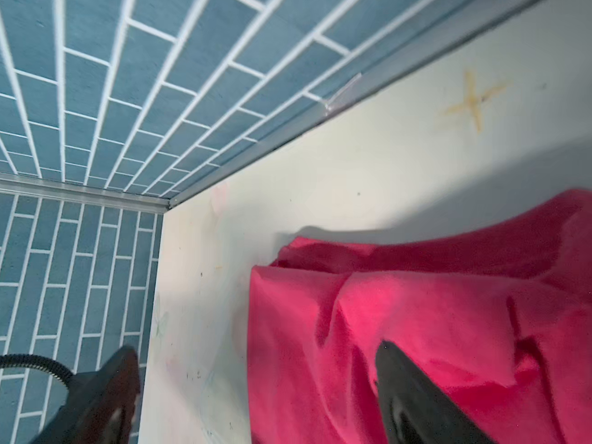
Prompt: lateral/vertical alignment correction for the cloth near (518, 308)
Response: Correction is 9.2 cm right and 0.5 cm up.

